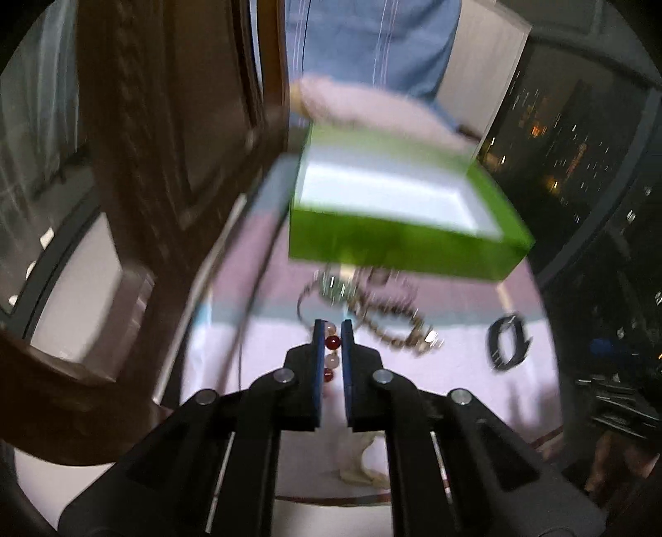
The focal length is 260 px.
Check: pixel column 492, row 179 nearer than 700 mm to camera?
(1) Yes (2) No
(2) No

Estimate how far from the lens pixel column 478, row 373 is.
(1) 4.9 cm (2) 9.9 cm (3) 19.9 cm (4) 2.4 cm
(3) 19.9 cm

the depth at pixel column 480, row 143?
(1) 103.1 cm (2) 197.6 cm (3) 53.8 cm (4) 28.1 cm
(1) 103.1 cm

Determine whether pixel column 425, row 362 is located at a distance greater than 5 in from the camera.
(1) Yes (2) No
(1) Yes

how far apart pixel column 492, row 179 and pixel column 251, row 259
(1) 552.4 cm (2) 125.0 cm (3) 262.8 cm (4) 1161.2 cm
(2) 125.0 cm

